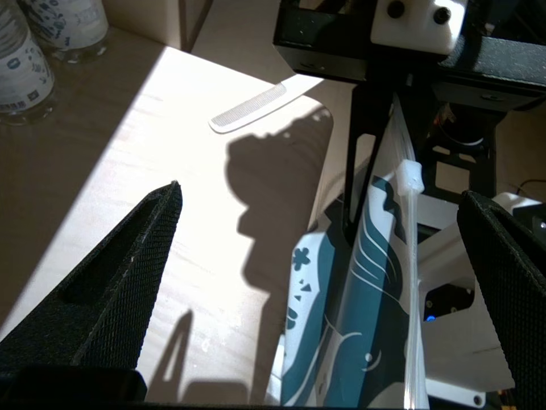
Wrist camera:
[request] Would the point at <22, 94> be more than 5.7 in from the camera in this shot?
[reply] Yes
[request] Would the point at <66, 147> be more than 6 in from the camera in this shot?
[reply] Yes
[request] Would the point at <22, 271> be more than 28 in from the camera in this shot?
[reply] No
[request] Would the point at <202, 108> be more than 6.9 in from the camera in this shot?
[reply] Yes
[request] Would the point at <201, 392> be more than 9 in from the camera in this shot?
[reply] Yes
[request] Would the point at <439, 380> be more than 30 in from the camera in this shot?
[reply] No
